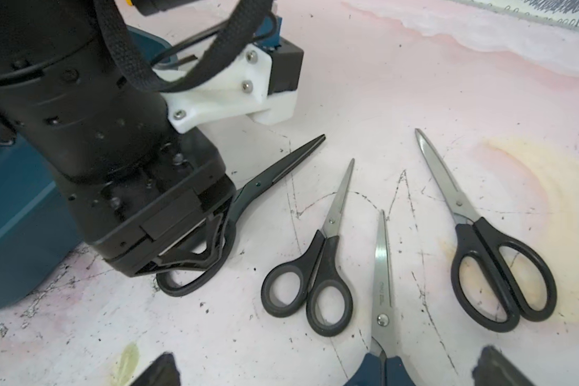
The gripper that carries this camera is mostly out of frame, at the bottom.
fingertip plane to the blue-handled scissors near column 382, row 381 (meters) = 0.08
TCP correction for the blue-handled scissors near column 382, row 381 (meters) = right: 0.03 and down: 0.12
